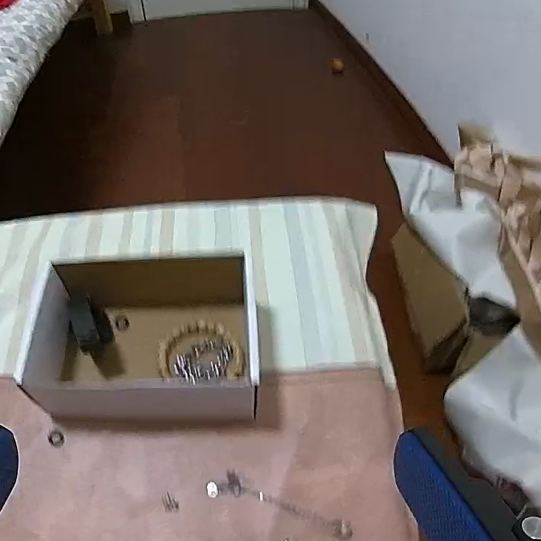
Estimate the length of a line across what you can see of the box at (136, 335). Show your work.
Actual size ≈ 13.6 cm
Edges: (135, 258), (138, 419)
Apparent size = sqrt((138 - 135)^2 + (419 - 258)^2) = 161 px
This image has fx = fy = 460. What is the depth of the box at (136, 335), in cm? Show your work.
Depth = focal length * actual size / apparent size = 460 * 13.6 / 161 = 38.9 cm
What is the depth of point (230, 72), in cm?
159.9
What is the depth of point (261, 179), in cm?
120.6
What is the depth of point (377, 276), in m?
0.979
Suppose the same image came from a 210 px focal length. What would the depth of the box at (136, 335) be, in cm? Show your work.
Depth = focal length * actual size / apparent size = 210 * 13.6 / 161 = 17.7 cm
